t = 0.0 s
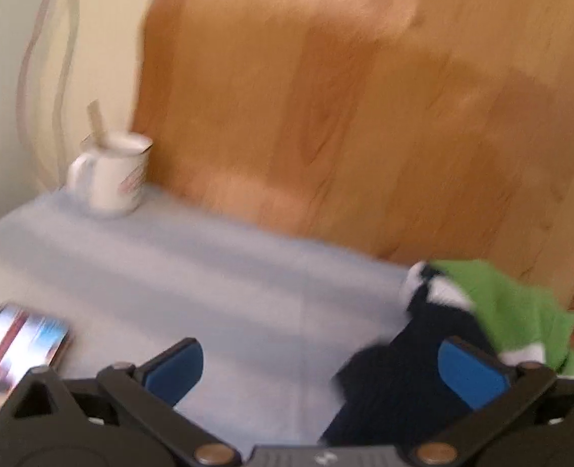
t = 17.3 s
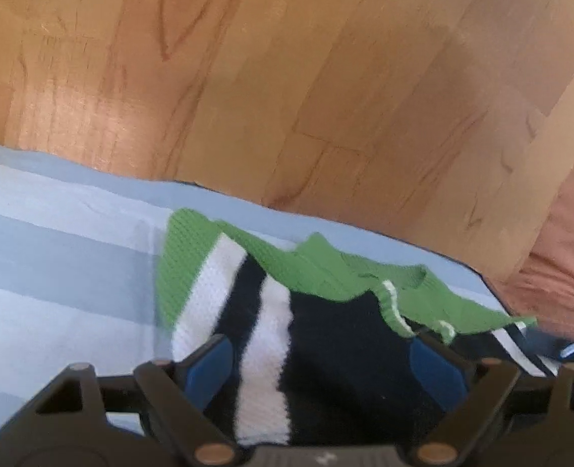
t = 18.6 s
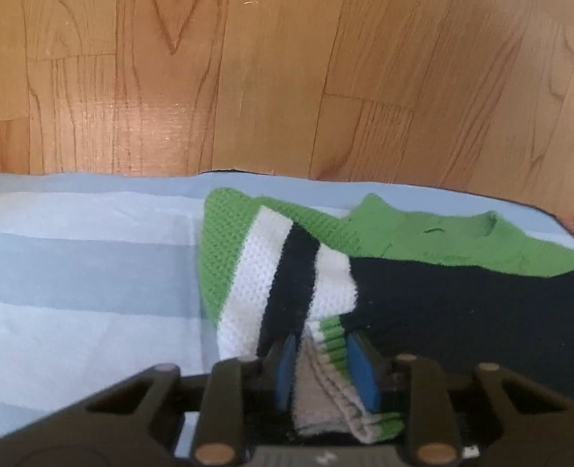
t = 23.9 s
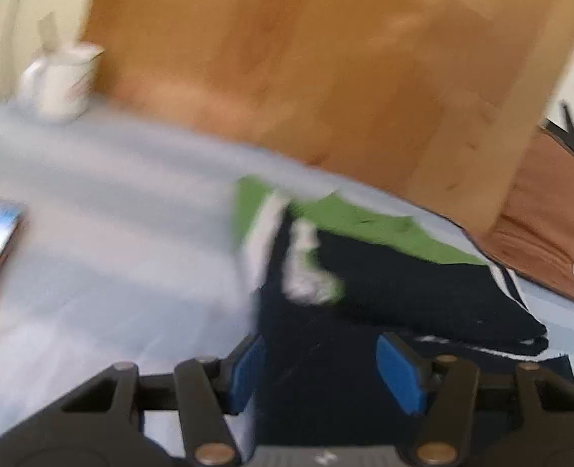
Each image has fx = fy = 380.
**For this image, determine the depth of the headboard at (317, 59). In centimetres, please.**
49.9 centimeters

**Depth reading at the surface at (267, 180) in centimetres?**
46.6 centimeters

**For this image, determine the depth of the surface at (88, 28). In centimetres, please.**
44.3 centimeters

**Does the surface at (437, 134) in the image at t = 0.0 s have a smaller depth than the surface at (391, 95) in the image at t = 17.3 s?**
No

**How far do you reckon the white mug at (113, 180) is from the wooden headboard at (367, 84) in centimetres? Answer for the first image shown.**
31.7 centimeters

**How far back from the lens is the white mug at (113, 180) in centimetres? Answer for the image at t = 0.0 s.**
41.7 centimeters

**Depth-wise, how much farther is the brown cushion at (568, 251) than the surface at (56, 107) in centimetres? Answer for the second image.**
21.0 centimeters

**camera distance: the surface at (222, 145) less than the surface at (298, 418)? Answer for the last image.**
No

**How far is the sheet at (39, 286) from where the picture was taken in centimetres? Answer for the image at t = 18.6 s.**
18.1 centimeters

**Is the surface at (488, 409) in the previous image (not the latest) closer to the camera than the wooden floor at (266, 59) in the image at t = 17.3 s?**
Yes

